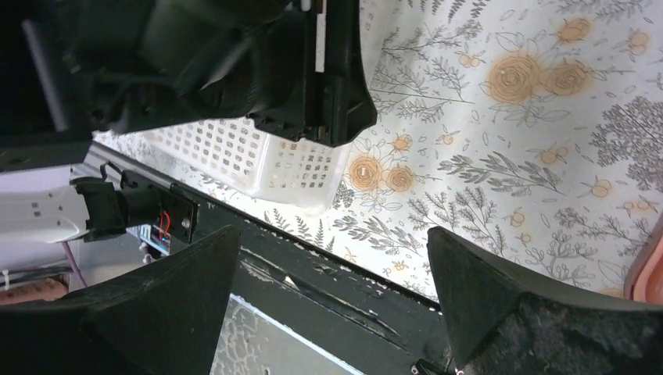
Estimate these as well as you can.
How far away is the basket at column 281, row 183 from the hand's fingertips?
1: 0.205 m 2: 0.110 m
1
